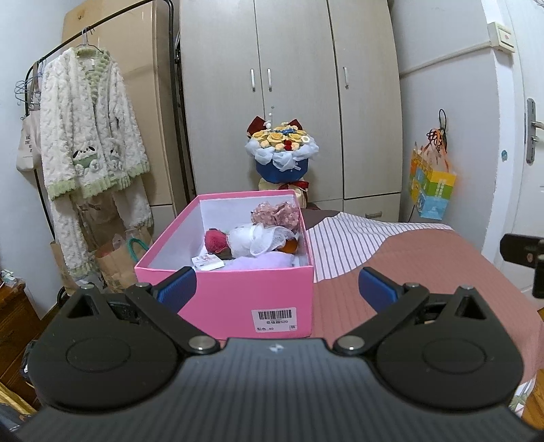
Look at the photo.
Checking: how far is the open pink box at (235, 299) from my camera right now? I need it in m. 0.260 meters
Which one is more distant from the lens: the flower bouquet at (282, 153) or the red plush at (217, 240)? the flower bouquet
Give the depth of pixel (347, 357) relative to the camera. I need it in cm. 5.4 centimeters
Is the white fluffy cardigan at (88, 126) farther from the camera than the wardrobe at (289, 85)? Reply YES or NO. NO
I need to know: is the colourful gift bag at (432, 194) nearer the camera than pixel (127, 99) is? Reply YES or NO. YES
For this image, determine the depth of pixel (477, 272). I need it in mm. 347 millimeters
